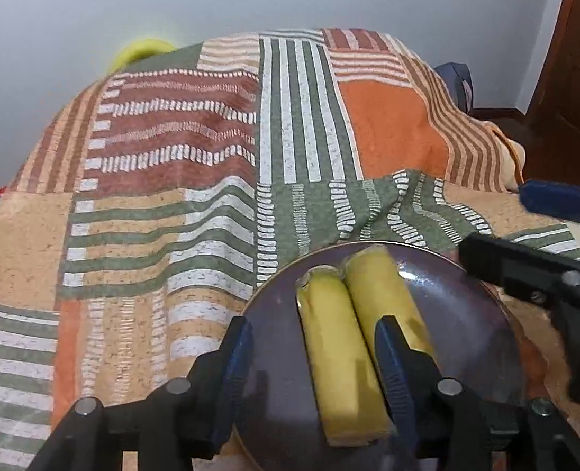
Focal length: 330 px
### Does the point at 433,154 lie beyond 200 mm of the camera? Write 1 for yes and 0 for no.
1

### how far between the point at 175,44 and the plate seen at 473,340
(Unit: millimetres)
1171 mm

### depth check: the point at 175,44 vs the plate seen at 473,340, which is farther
The point at 175,44

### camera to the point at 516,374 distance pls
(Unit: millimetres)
161 mm

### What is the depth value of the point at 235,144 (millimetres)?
321 mm

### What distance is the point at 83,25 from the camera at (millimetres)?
745 mm

